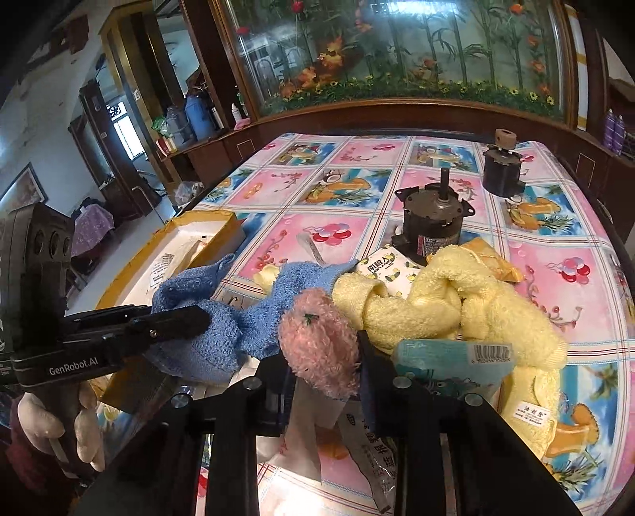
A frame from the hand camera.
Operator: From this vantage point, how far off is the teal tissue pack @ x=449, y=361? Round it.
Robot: approx. 11 centimeters
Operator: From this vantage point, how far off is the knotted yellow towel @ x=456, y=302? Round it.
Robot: approx. 15 centimeters
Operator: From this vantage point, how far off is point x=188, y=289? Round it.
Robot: approx. 16 centimeters
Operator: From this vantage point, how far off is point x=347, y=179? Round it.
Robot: approx. 38 centimeters
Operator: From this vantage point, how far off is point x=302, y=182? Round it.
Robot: approx. 41 centimeters
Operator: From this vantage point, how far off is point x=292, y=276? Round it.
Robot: approx. 17 centimeters
